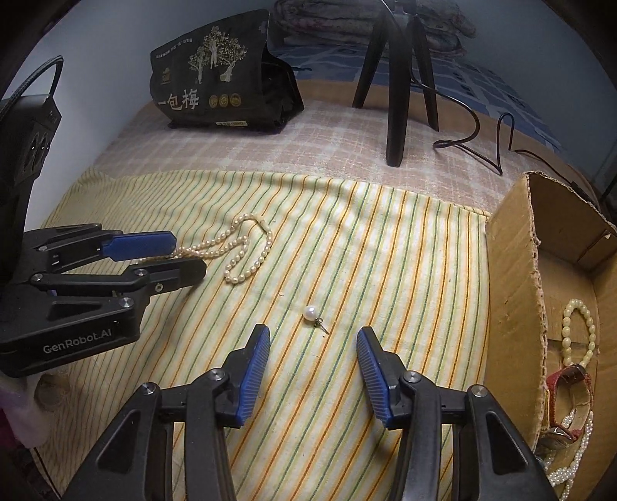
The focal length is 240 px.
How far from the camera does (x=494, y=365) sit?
0.291ft

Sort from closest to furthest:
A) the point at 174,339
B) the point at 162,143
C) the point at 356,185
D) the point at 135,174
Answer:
the point at 174,339 → the point at 356,185 → the point at 135,174 → the point at 162,143

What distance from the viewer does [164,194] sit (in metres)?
0.194

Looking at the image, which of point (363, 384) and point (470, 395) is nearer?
point (470, 395)

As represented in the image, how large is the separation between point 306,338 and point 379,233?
0.264 ft

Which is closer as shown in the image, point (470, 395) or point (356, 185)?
point (470, 395)

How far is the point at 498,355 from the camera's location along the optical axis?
0.286ft

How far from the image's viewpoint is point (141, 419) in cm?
4.8

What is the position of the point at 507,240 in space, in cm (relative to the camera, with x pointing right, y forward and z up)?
(11.2, 9.9, 1.5)

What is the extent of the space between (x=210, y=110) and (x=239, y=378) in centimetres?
28.6

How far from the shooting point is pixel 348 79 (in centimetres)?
33.6

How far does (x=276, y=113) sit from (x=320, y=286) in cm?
19.9

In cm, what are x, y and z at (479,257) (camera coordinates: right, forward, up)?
(11.8, 13.5, 0.7)

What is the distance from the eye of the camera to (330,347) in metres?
0.121

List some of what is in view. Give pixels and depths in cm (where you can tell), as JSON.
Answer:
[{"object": "red-strapped watch", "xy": [567, 401]}, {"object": "cardboard box", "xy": [513, 292], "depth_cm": 8.4}, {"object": "single pearl earring", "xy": [313, 315], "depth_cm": 12.7}, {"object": "bead bracelet", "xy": [579, 331]}]

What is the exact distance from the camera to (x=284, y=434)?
100 millimetres

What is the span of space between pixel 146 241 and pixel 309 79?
0.402 m

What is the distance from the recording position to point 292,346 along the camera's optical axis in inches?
4.83
